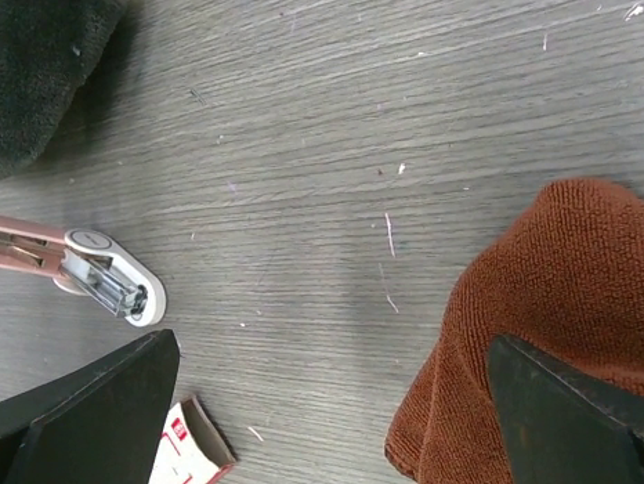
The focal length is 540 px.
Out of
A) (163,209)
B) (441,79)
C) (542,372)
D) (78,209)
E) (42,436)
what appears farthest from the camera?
(78,209)

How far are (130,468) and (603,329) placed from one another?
0.123 metres

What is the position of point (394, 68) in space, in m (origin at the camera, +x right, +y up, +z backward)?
(0.027, 0.064, -0.206)

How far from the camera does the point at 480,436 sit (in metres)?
0.155

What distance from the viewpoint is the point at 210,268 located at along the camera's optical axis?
260 mm

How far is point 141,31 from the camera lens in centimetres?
28.4

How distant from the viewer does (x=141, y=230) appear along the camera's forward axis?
0.941 ft

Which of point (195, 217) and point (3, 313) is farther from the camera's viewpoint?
point (3, 313)

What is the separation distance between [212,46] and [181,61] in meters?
0.020

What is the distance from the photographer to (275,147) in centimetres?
23.7

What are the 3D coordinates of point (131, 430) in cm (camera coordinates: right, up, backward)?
(-4.2, -4.2, -11.9)

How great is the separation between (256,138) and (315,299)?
76 millimetres

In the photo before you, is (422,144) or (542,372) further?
(422,144)

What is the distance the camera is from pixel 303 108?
0.229 metres

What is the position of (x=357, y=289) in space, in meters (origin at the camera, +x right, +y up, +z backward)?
(0.014, -0.019, -0.216)

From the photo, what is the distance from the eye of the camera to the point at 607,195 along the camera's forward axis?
0.475 feet

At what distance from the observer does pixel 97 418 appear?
0.334 ft

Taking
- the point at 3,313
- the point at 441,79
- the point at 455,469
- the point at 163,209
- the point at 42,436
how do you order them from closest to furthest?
1. the point at 42,436
2. the point at 455,469
3. the point at 441,79
4. the point at 163,209
5. the point at 3,313

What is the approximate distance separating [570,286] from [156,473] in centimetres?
22.1

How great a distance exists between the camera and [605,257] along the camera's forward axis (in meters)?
0.141

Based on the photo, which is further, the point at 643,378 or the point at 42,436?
the point at 643,378

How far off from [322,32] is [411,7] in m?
0.039

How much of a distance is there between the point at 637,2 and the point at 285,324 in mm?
170
